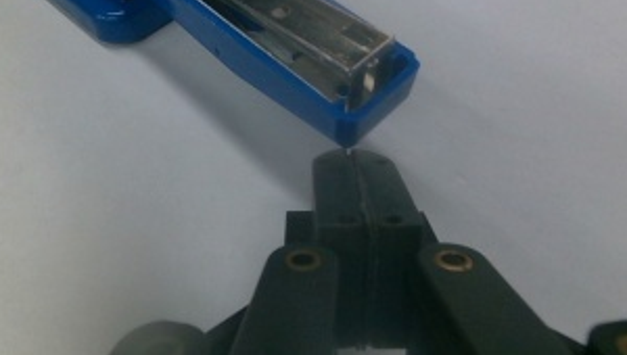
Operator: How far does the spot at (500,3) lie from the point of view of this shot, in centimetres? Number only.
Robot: 15.6
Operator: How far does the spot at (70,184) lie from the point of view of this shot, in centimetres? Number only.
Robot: 11.9
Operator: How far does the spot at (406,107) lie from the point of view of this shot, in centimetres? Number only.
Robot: 13.4
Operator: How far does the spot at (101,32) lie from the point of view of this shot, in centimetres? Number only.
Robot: 13.6
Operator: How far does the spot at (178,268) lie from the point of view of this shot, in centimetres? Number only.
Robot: 11.0
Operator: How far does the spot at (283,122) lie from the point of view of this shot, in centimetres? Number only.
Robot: 13.0
